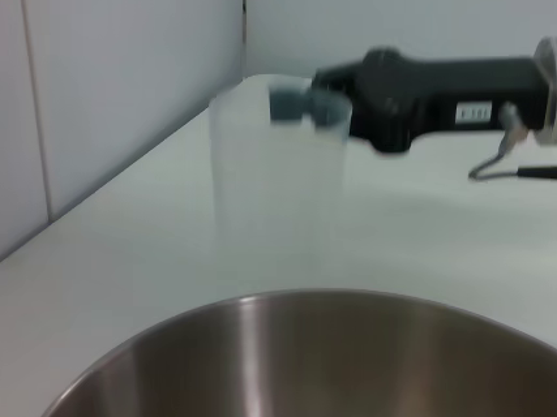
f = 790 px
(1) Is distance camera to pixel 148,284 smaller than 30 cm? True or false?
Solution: false
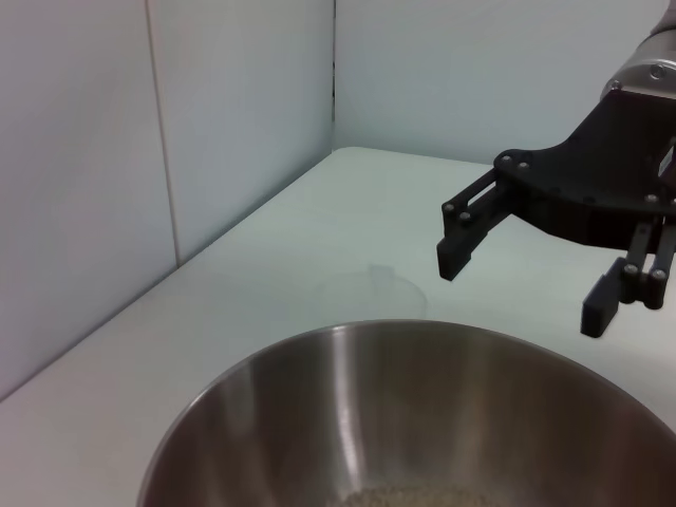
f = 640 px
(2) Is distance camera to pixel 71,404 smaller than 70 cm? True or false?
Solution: true
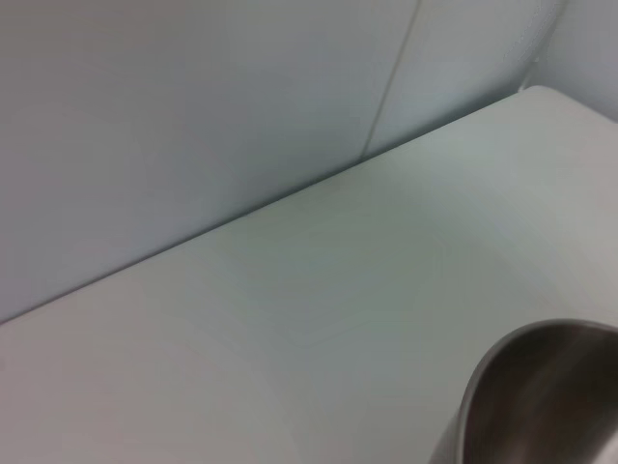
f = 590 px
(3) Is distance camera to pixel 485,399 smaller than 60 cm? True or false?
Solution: true
